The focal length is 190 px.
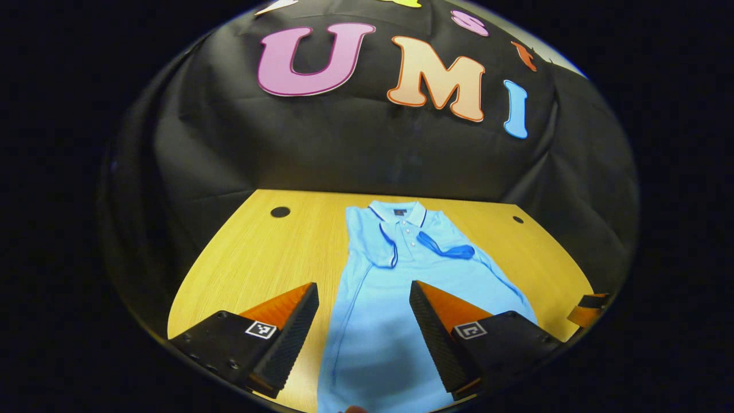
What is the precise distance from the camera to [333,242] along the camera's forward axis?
0.355m

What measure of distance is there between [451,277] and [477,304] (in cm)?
7.8

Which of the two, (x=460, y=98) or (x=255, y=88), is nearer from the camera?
(x=255, y=88)

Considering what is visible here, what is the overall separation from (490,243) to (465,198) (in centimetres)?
25.7

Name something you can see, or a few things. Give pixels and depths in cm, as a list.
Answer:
- yellow wooden table (258,258): 28.8 cm
- light blue polo shirt (401,298): 24.9 cm

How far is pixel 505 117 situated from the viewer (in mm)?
418

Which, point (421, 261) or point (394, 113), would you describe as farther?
point (394, 113)

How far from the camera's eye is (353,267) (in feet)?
0.976

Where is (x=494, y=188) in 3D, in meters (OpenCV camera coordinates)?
(0.491, -0.100, 0.577)

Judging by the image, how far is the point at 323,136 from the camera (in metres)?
0.448

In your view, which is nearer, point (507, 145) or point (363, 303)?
point (363, 303)

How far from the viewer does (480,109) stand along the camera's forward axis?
0.407 metres

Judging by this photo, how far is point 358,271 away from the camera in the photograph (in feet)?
0.951

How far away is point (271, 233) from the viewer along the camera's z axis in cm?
35.5

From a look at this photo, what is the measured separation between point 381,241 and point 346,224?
99 millimetres

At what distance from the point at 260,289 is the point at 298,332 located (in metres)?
0.204

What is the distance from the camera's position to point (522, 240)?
1.338 feet

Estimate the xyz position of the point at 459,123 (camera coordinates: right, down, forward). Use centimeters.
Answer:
(27.5, -29.7, 43.9)
